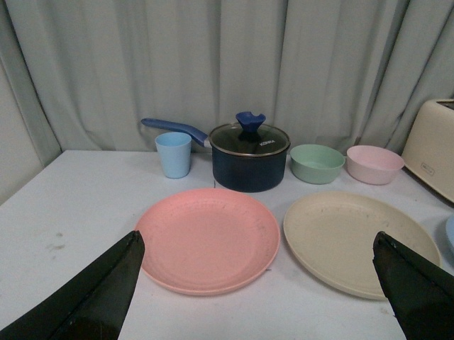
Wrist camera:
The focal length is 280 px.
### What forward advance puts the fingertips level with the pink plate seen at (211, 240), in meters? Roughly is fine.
0.26 m

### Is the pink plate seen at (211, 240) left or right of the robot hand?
left

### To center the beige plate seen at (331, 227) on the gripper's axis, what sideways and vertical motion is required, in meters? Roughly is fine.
0.17 m right, then 0.25 m down

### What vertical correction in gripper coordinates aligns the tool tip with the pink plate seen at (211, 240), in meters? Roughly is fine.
0.25 m down

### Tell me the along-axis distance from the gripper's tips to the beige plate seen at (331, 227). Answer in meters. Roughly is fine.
0.30 m

